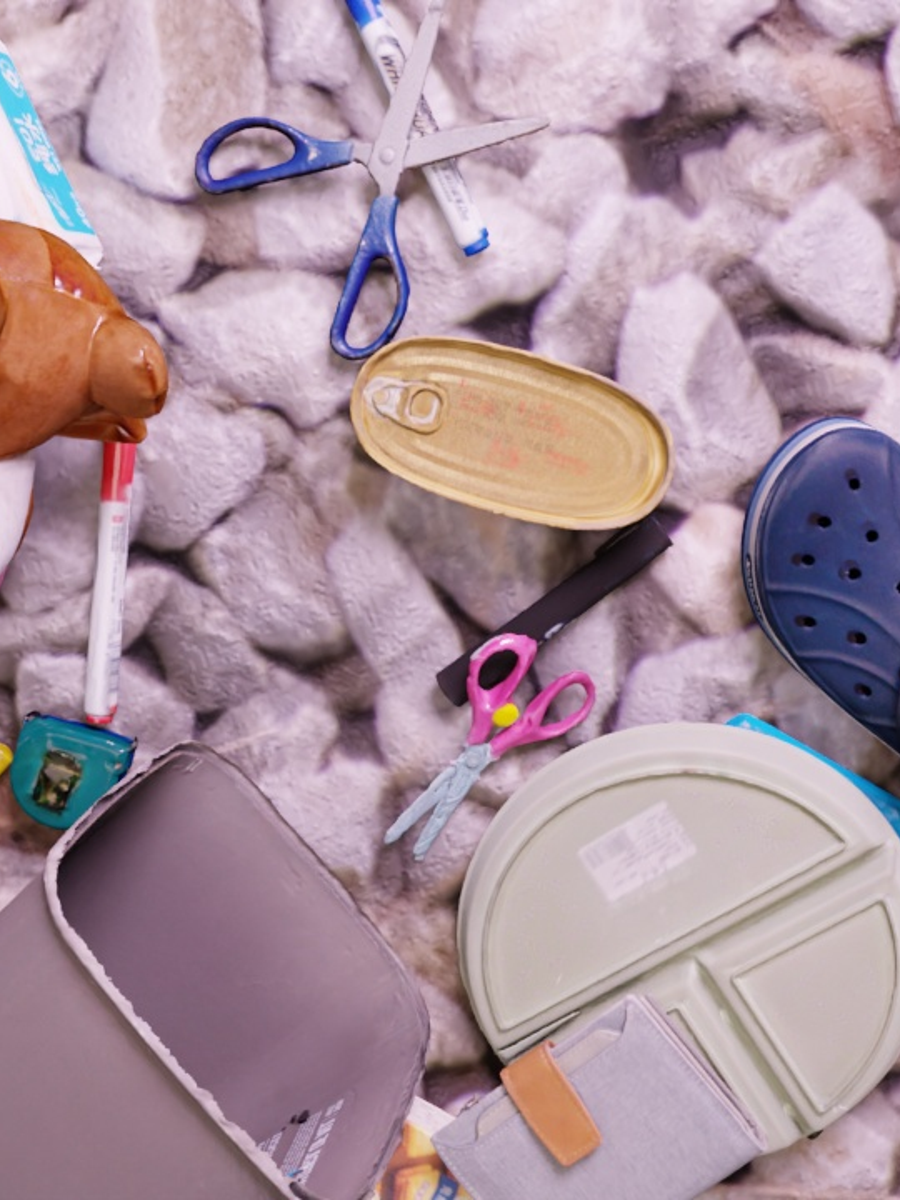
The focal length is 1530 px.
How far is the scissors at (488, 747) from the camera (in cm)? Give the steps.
Edges: (384, 842), (582, 671)
Real span across the view ≈ 12.8 cm
Apparent span = sqrt((582 - 384)^2 + (842 - 671)^2) = 262 px
Depth = focal length * real span / apparent span = 1530 * 12.8 / 262 = 74.7 cm
